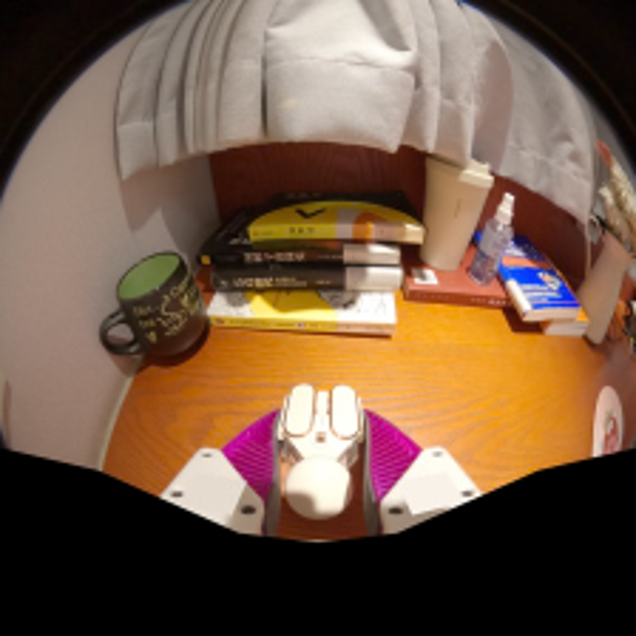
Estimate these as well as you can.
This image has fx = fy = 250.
Query: Camera distance of the wooden desk near 342,370 in millimetres? Reply in plain English.
Result: Along the camera's viewing axis, the wooden desk near 342,370 is 237 mm out.
Query: Which object lies further away from the lens, the dark green mug near 157,305 or the small bottle near 501,234? Reply in plain English.
Result: Out of the dark green mug near 157,305 and the small bottle near 501,234, the one further from the camera is the small bottle.
Query: Estimate the distance from the camera to pixel 259,177. (in millimetres) Reply in plain English.
Result: Pixel 259,177 lies at roughly 355 mm from the camera.
Query: the depth at pixel 191,432 in millimetres? Reply in plain English.
Result: Along the camera's viewing axis, pixel 191,432 is 188 mm out.
Query: Depth to pixel 427,364, please. (in millimetres) Reply in plain English.
Result: From the lens, pixel 427,364 is about 237 mm away.
Query: Camera distance of pixel 154,291 in millimetres? Reply in plain English.
Result: The camera depth at pixel 154,291 is 181 mm.
